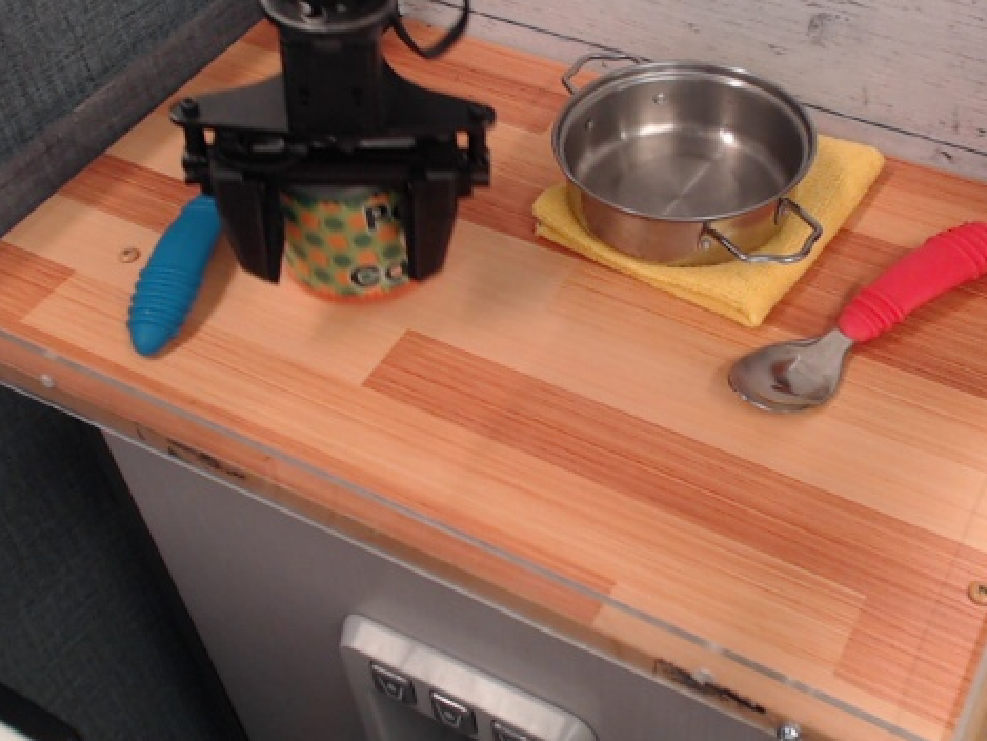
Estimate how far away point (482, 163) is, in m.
0.435
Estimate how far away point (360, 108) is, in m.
0.406
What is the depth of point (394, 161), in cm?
43.1
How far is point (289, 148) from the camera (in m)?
0.430
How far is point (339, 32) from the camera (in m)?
0.377
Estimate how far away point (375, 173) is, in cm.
43.3
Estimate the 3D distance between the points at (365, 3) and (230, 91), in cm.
6.6
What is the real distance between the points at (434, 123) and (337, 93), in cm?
3.4
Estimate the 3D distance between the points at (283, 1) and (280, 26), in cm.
0.8
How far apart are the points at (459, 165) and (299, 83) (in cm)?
6.3
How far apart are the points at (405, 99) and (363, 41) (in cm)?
3.9
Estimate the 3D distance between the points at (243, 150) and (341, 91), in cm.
4.9
